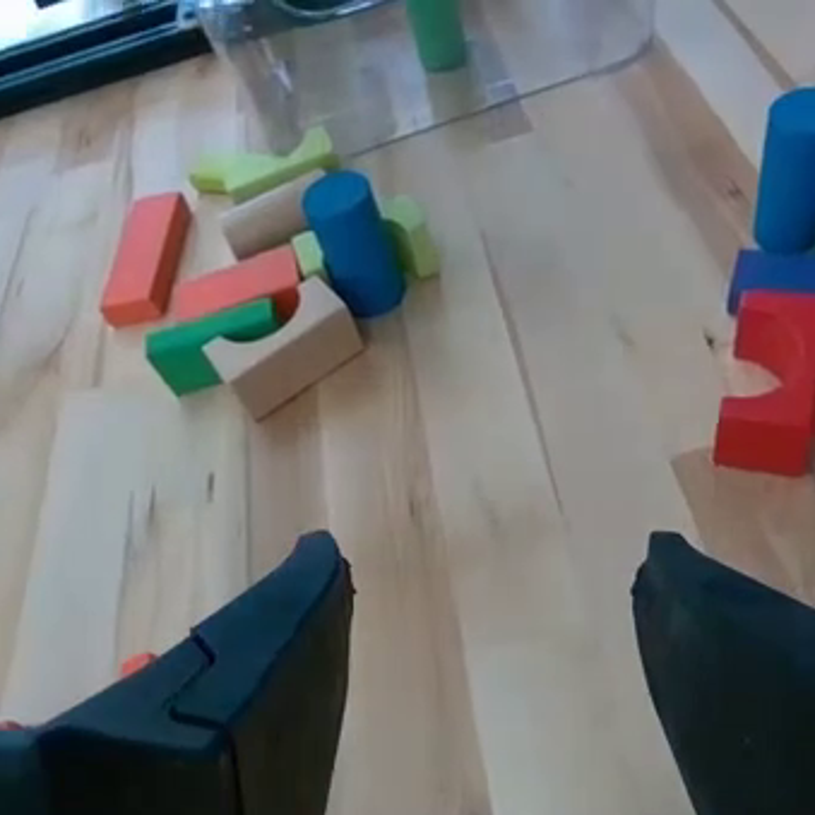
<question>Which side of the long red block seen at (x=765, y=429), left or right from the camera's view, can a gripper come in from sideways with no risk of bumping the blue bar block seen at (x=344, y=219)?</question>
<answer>Right</answer>
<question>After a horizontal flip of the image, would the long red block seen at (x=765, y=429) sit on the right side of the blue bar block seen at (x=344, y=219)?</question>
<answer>No</answer>
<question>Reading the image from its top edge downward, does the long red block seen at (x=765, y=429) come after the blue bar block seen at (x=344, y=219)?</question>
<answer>Yes</answer>
